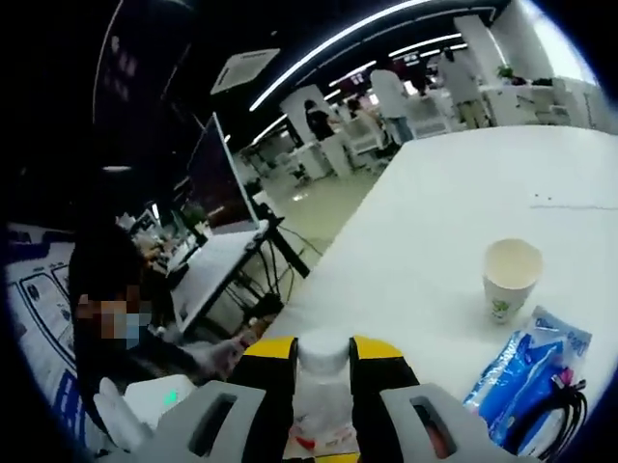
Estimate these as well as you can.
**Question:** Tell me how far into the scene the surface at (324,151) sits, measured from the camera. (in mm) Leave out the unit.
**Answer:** 3247

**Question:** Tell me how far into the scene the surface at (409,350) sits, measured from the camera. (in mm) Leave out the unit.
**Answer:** 209

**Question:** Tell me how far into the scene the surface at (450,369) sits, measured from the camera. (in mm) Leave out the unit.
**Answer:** 159

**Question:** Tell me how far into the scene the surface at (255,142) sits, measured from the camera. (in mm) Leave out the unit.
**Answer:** 4514

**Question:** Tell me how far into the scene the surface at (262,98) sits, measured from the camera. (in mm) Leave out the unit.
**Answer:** 3795

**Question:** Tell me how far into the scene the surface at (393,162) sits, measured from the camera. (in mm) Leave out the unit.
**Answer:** 725

